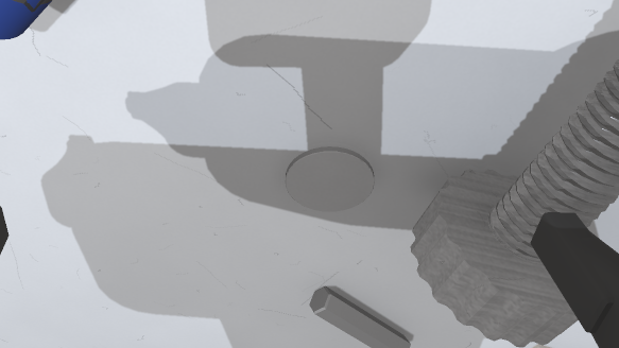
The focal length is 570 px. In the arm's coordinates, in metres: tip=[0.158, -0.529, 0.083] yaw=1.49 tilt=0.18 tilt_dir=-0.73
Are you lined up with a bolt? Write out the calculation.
Bolt: pixel (566, 176)
Where the gripper would land: (281, 85)
Error right in the picture ~ 0.054 m
Error up in the picture ~ 0.002 m
Picture right, in the arm's axes = (cos(yaw), sin(yaw)) = (cos(1.49), sin(1.49)) = (0.081, 0.997)
Picture up, in the arm's axes = (-sin(yaw), cos(yaw)) = (-0.997, 0.081)
Move = error right * picture right + error up * picture up = 0.054 * (0.081, 0.997) + 0.002 * (-0.997, 0.081) = (0.002, 0.054) m
New position = tip + move = (0.158, -0.529) + (0.002, 0.054) = (0.160, -0.475) m
Distance to move = sqrt(0.002**2 + 0.054**2) = 0.054 m
Lined up (within 0.02 m)? 0.054 >= 0.02, so no
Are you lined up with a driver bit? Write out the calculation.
Driver bit: pixel (359, 324)
Where the gripper would land: (281, 85)
Error right in the picture ~ 0.032 m
Error up in the picture ~ -0.086 m
Picture right, in the arm's axes = (cos(yaw), sin(yaw)) = (cos(1.49), sin(1.49)) = (0.081, 0.997)
Picture up, in the arm's axes = (-sin(yaw), cos(yaw)) = (-0.997, 0.081)
Move = error right * picture right + error up * picture up = 0.032 * (0.081, 0.997) + (-0.086) * (-0.997, 0.081) = (0.088, 0.025) m
New position = tip + move = (0.158, -0.529) + (0.088, 0.025) = (0.246, -0.504) m
Distance to move = sqrt(0.088**2 + 0.025**2) = 0.091 m
Lined up (within 0.02 m)? 0.091 >= 0.02, so no
